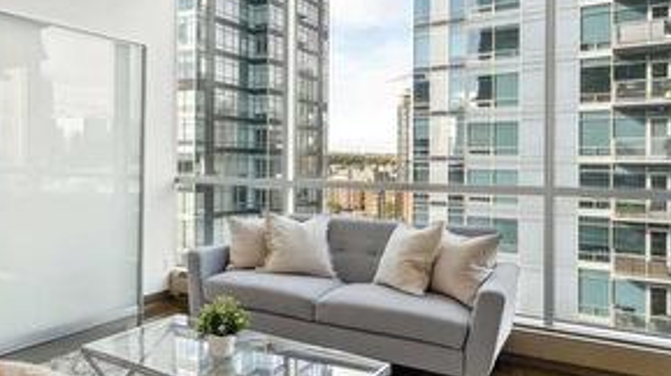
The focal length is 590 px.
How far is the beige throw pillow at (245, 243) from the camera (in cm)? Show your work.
Edge pixels: (247, 216), (247, 269)
Actual size ~ 33.8 cm
Apparent size = 269 - 216 = 53 px
Distance from the camera = focal length * actual size / apparent size = 590 * 33.8 / 53 = 376.3 cm
